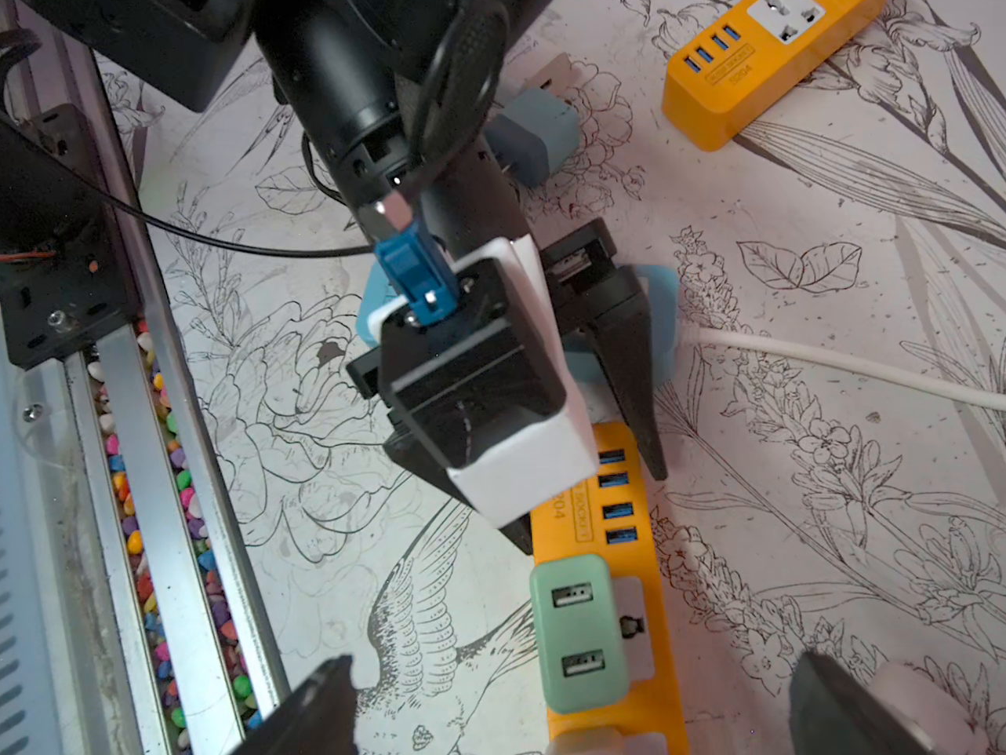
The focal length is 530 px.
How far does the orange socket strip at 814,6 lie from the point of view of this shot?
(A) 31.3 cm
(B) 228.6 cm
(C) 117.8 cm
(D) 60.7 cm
(A)
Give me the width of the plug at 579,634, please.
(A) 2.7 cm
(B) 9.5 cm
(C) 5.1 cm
(A)
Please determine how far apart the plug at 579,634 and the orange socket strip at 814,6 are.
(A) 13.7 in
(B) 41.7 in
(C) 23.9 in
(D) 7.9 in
(A)
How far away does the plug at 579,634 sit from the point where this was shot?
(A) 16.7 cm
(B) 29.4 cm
(A)
